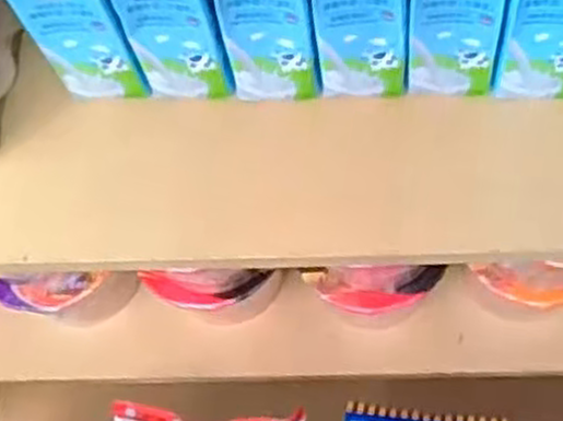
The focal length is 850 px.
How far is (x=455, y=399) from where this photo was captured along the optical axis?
1.088 m

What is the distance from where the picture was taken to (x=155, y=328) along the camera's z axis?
802mm

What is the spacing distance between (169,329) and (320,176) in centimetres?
33.8

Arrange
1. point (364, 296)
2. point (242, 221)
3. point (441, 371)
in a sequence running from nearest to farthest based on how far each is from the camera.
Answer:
point (242, 221)
point (364, 296)
point (441, 371)

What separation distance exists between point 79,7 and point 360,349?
0.434 meters

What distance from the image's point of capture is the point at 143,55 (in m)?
0.489

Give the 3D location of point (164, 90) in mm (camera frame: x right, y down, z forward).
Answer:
(-71, -73, 518)

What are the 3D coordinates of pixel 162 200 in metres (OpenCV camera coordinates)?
(-0.074, -0.007, 0.537)

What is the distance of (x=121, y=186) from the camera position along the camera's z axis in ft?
1.773

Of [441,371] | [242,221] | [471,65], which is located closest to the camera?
[471,65]

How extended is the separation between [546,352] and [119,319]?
39.6 centimetres

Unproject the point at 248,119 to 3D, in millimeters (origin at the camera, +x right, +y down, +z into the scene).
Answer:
(-20, -56, 520)

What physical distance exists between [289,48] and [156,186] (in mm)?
128

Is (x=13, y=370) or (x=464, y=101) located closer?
(x=464, y=101)

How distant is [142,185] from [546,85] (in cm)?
25.4

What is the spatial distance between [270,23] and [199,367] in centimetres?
41.8

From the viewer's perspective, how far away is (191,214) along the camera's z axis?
53.2cm

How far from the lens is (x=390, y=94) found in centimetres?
50.5

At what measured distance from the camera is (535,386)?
106.0 centimetres

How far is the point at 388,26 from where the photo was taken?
0.456 metres

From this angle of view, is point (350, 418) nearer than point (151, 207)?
No

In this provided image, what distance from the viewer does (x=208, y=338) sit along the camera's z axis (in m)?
0.796

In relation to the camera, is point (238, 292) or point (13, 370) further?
point (13, 370)
